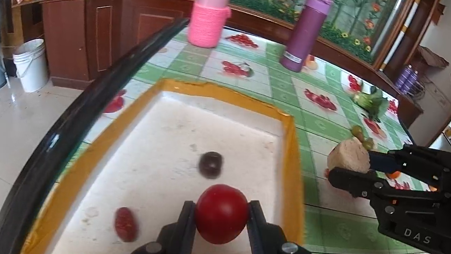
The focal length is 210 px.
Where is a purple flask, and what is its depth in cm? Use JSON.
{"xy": [314, 12], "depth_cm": 37.5}
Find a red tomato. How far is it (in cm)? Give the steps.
Pixel: (222, 206)
Opposite edges: (195, 214), (248, 214)
Span in pixels = 248 − 195 = 53 px
Real span ≈ 2.7 cm
Depth = focal length × real span / span in pixels = 210 × 2.7 / 53 = 10.7 cm
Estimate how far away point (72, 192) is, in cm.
14.6
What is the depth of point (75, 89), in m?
1.302
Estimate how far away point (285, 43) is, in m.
1.151
